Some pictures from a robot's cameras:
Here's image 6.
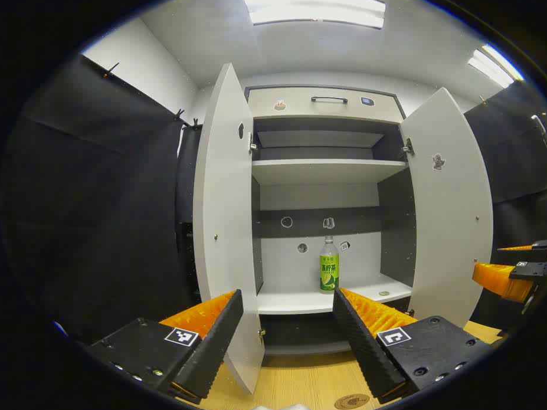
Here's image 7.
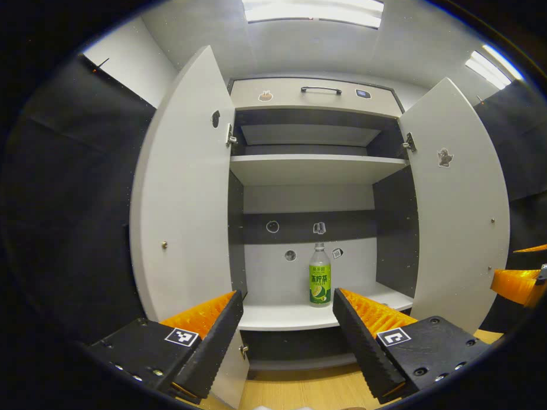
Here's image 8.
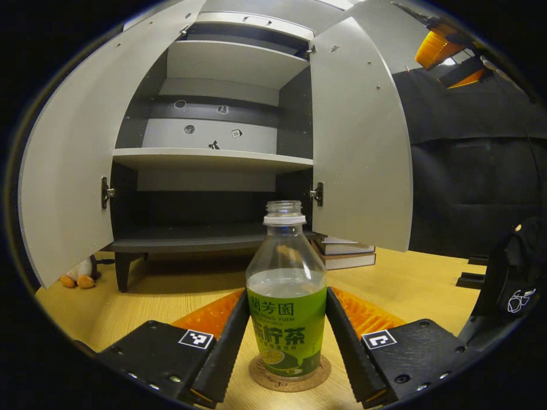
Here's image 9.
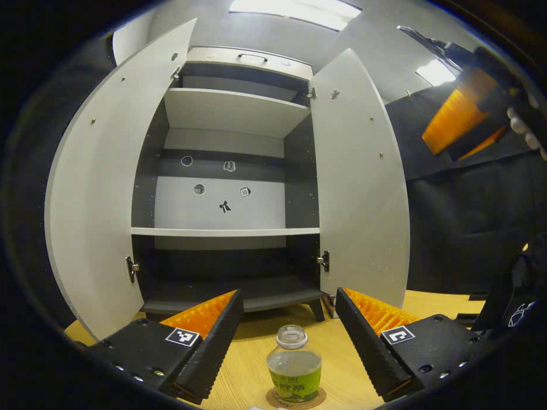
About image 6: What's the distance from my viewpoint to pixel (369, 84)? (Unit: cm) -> Estimated at 137.3 cm.
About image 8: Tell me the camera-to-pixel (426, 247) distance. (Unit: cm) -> Depth: 97.1 cm.
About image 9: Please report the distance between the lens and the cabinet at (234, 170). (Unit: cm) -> I'd say 68.1 cm.
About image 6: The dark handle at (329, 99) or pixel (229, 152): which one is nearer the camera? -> Pixel (229, 152) is closest.
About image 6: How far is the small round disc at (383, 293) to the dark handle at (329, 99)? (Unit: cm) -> About 65.9 cm apart.
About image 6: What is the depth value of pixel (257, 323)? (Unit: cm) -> Roughly 37.2 cm from the viewpoint.
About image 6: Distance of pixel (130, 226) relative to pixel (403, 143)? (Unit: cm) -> Approximately 106.9 cm.
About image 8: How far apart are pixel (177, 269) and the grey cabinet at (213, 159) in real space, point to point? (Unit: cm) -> I'd say 40.8 cm.
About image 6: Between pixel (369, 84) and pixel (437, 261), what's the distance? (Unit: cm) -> approx 199.2 cm
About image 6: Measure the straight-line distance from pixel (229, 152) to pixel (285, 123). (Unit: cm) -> Best guess: 30.2 cm.
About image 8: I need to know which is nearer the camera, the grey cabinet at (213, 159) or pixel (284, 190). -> The grey cabinet at (213, 159) is nearer.
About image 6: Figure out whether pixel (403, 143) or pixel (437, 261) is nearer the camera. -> Pixel (437, 261), I think.
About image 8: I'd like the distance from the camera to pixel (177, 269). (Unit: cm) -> Roughly 51.6 cm from the viewpoint.
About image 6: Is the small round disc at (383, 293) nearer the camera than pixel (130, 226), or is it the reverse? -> Pretty sure it's the small round disc at (383, 293).
